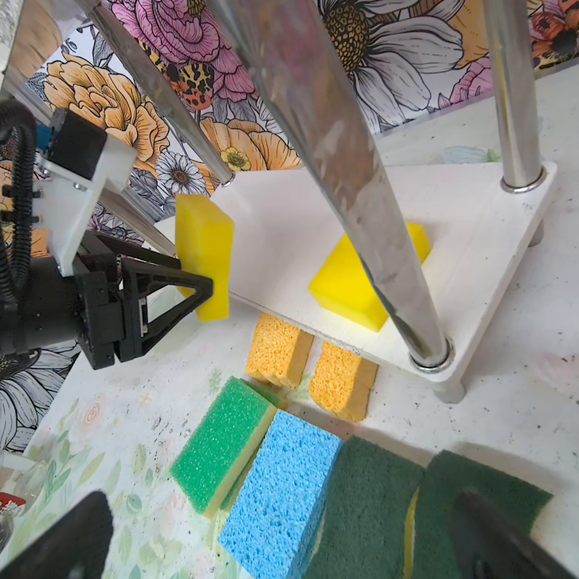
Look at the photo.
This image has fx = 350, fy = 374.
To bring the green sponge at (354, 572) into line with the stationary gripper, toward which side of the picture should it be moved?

Left.

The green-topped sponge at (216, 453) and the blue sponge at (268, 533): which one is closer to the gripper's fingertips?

The blue sponge.

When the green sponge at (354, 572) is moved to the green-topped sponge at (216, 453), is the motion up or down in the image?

Up.

